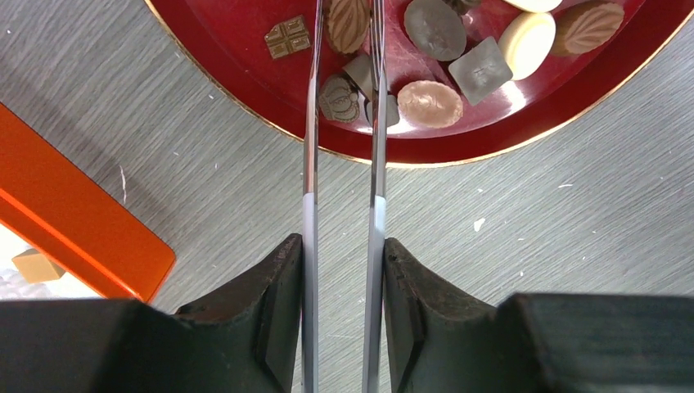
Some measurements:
sideways offset of the red plate seen at (220, 28) from fingertips: Left by 6.5 centimeters.
fingertip distance (the tan cube seen at (39, 270)): 20.9 centimeters.
forward reach from fingertips to the red plate seen at (220, 28): 10.7 centimeters.
the brown leaf-shaped chocolate seen at (348, 15) distance (gripper tips): 11.2 centimeters.
